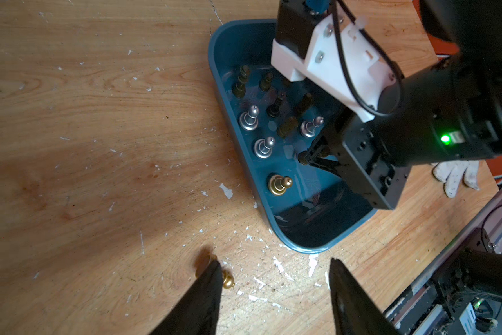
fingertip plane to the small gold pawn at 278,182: 5 in
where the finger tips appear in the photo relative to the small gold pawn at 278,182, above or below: below
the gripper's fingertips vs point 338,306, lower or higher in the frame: higher
